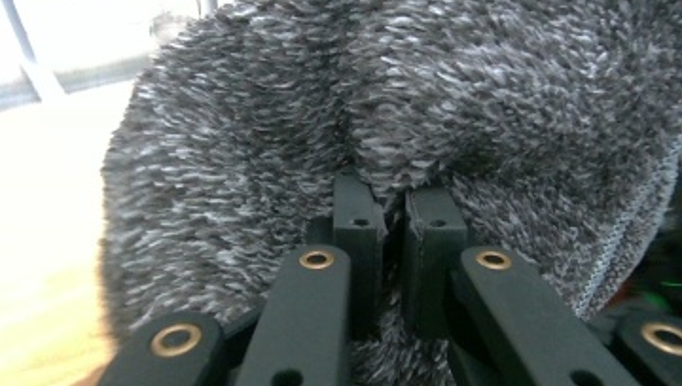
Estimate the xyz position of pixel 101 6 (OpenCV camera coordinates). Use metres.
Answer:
(-1.061, -0.828, 1.878)

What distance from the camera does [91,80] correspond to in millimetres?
1588

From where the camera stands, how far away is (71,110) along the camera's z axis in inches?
16.18

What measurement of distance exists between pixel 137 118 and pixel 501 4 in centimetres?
10.0

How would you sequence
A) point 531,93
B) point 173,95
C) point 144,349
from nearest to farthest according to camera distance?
point 144,349, point 531,93, point 173,95

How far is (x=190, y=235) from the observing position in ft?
0.351

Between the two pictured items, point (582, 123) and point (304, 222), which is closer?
point (582, 123)

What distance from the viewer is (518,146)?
0.099 metres

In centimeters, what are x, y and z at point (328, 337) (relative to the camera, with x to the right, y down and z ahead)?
(-0.2, 2.1, 5.8)

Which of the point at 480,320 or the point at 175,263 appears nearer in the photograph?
the point at 480,320

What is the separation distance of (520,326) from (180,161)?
0.090 meters

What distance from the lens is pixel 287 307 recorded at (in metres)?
0.065

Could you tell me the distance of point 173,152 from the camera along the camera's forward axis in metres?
0.111

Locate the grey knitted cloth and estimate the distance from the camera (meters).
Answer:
[410,99], 0.097 meters

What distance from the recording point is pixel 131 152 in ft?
0.369

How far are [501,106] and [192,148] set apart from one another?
0.080 metres

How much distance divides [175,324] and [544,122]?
0.090 metres

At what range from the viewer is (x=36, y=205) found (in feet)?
1.042
